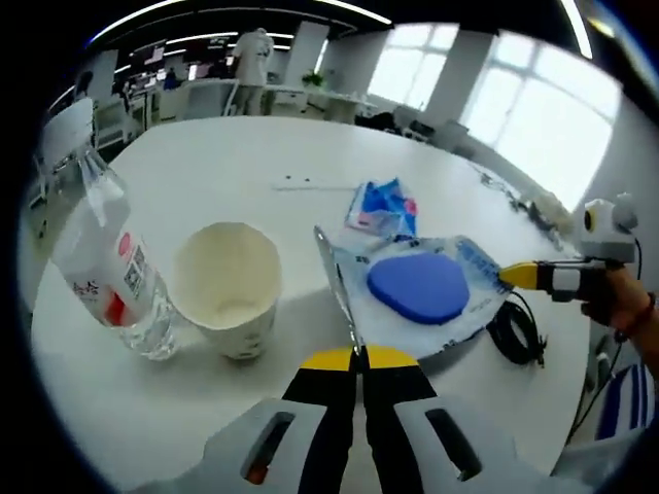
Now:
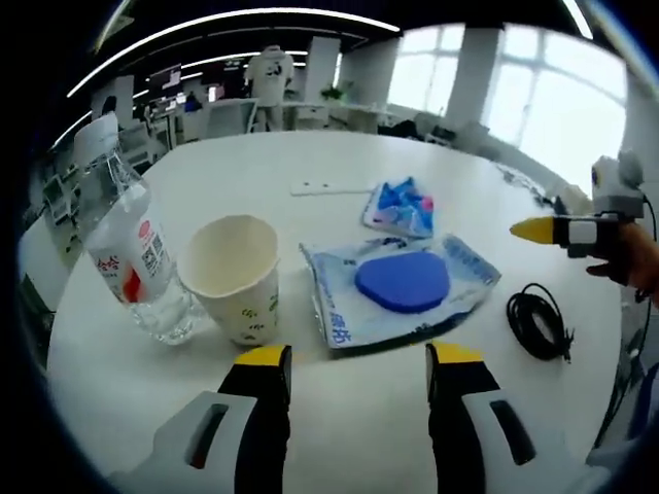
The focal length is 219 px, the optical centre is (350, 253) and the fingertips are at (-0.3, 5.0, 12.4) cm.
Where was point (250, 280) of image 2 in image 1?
[251, 301]
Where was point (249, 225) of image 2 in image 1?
[243, 235]
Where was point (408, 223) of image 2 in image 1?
[395, 228]
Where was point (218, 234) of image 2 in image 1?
[209, 243]
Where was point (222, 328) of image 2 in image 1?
[213, 343]
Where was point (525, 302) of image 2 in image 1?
[503, 308]
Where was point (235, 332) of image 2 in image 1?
[230, 349]
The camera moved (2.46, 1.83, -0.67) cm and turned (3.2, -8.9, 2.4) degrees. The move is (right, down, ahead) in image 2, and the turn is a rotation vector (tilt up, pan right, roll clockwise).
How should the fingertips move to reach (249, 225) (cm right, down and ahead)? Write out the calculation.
Match in image 1: (243, 235)
Lens distortion: small
Corrected for the turn = (243, 235) rotated by (-3.2, 8.9, -2.4) degrees = (282, 252)
Parallax in x = 282 - 249 = 33 px
Pixels from centre = 282 - 350 = -68 px
Depth = (focal length × move right - pixels from centre × move ahead) / parallax = (219 × 2.46 - (-68) × (-0.67)) / 33 = (538.74 - 45.56) / 33 = 493.18 / 33 = 14.9 cm
Right of the camera ≈ -7.5 cm
Down from the camera ≈ -2.0 cm
From the fingertips = (right, down, depth) - fingertips = (-7.5, -2.0, 14.9) - (-0.3, 5.0, 12.4) = (-7.2, -7.0, 2.5) cm
Between the fingers? no
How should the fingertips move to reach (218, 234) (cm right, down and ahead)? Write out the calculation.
Match in image 1: (209, 243)
Lens distortion: noticeable, but triangulation still works here
Corrected for the turn = (209, 243) rotated by (-3.2, 8.9, -2.4) degrees = (253, 260)
Parallax in x = 253 - 218 = 35 px
Pixels from centre = 253 - 350 = -97 px
Depth = (focal length × move right - pixels from centre × move ahead) / parallax = (219 × 2.46 - (-97) × (-0.67)) / 35 = (538.74 - 64.99) / 35 = 473.75 / 35 = 13.5 cm
Right of the camera ≈ -9.4 cm
Down from the camera ≈ -1.4 cm
From the fingertips = (right, down, depth) - fingertips = (-9.4, -1.4, 13.5) - (-0.3, 5.0, 12.4) = (-9.1, -6.4, 1.1) cm
Between the fingers? no
